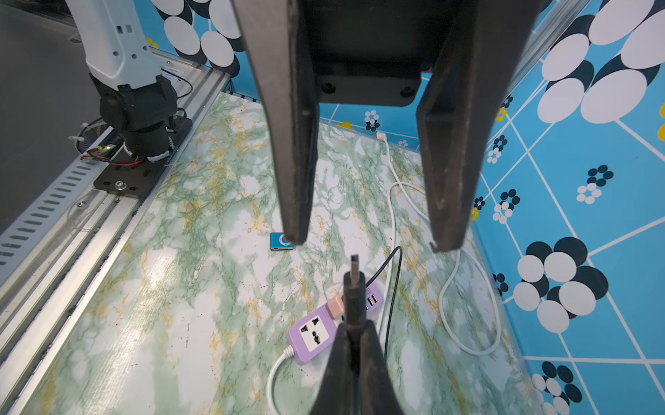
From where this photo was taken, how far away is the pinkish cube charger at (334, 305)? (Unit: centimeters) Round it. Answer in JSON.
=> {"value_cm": 38}
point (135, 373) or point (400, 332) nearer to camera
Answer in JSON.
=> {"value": "point (135, 373)"}
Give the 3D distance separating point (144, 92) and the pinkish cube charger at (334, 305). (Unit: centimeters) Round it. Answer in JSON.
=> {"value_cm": 42}
